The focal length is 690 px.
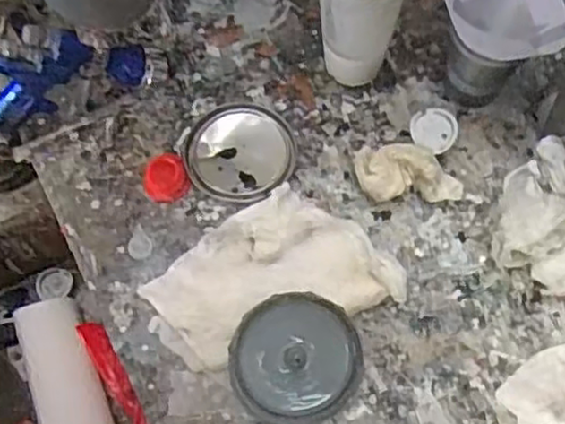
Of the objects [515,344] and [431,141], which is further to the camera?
[431,141]

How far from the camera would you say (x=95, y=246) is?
623mm

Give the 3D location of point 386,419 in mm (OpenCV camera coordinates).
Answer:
(84, 168, 543)

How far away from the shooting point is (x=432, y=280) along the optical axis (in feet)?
1.93

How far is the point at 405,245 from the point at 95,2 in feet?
1.02

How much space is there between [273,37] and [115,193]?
0.22 meters

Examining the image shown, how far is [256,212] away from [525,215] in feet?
0.74

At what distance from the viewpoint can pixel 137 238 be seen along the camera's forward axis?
2.021 ft

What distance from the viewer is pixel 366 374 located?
0.55 metres

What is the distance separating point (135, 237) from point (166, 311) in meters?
0.08

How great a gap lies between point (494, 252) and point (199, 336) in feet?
0.84

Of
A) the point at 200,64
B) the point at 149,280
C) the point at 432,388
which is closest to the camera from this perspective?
the point at 432,388

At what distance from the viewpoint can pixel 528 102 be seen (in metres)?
0.67

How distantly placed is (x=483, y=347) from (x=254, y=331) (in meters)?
0.19

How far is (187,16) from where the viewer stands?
0.71 m

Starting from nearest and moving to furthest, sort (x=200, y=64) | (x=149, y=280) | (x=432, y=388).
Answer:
(x=432, y=388)
(x=149, y=280)
(x=200, y=64)

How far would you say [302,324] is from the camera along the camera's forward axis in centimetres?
54.0

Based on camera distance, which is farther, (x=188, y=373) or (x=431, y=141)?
(x=431, y=141)

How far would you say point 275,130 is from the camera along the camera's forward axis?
0.63 meters

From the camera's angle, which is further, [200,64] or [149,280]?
[200,64]

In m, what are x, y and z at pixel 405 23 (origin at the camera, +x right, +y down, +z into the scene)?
(0.124, -0.188, 0.706)

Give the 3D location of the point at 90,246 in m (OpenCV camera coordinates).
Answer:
(-0.171, 0.031, 0.624)

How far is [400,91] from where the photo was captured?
2.181ft
